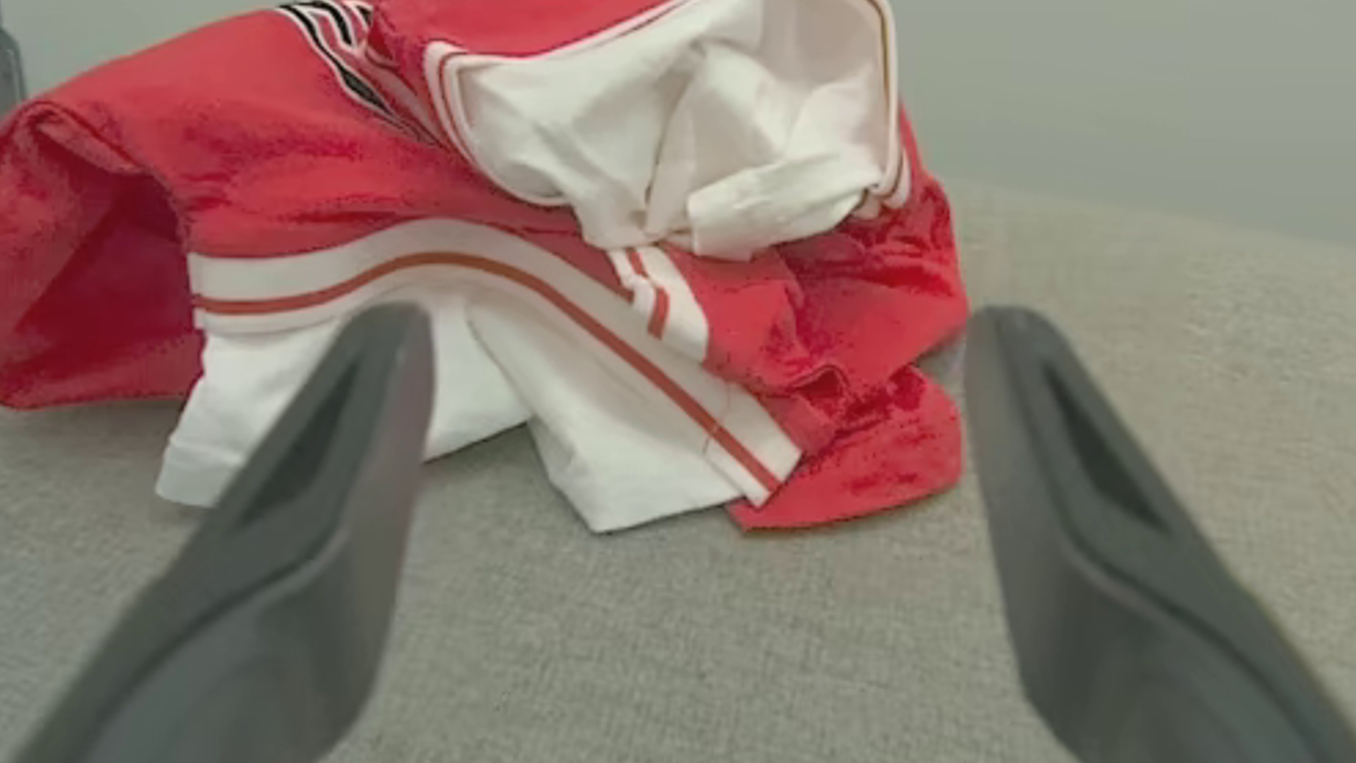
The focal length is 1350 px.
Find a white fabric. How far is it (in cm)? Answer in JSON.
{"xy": [701, 130], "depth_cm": 29.6}
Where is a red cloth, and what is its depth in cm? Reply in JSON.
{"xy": [237, 144], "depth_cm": 27.9}
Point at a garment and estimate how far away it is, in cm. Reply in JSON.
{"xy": [542, 144], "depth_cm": 26.7}
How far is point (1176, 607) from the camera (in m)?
0.080
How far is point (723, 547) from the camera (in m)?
0.292
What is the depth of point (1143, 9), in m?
0.761
